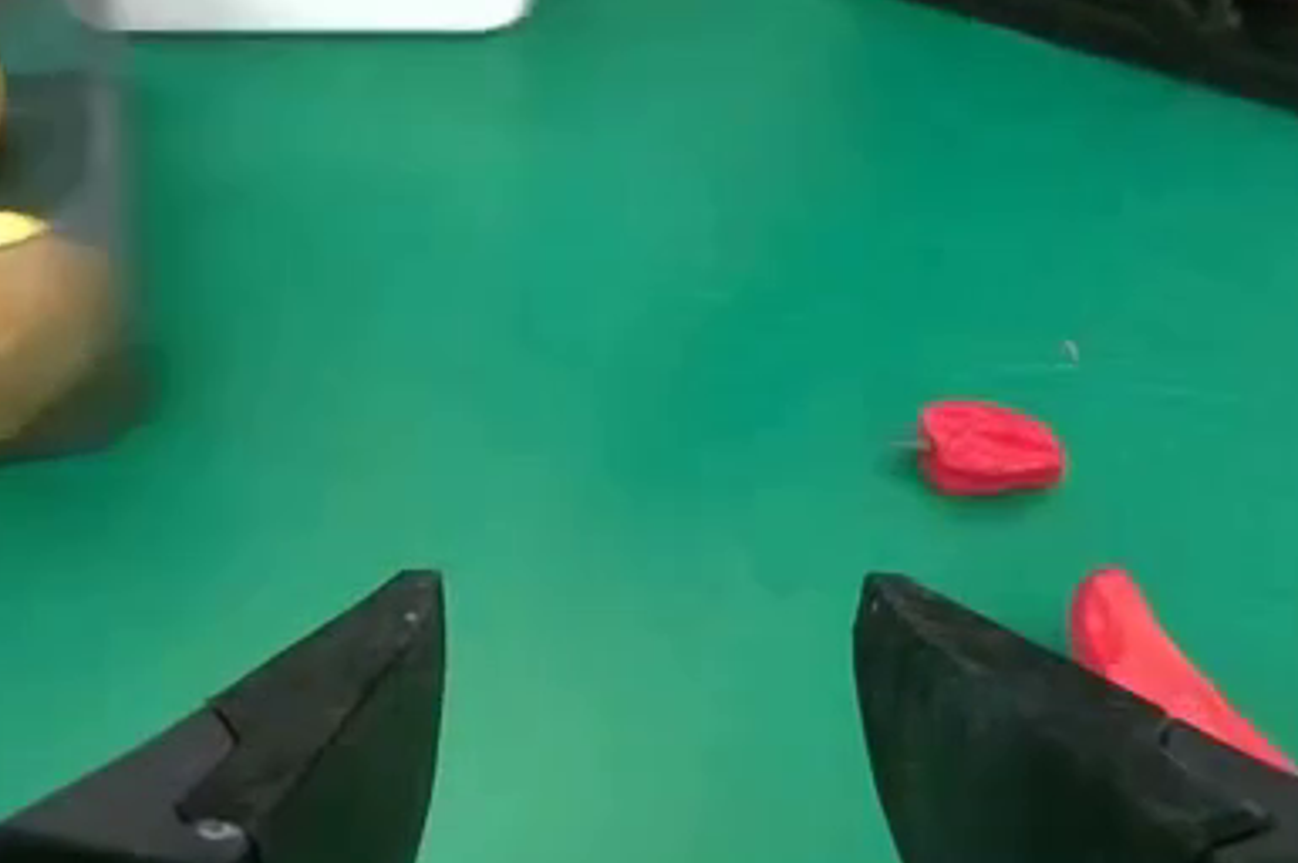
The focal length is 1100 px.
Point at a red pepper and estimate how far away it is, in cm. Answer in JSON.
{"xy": [992, 453], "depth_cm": 30.0}
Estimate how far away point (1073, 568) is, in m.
0.299
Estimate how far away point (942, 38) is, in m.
0.442
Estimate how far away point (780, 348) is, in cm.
34.3
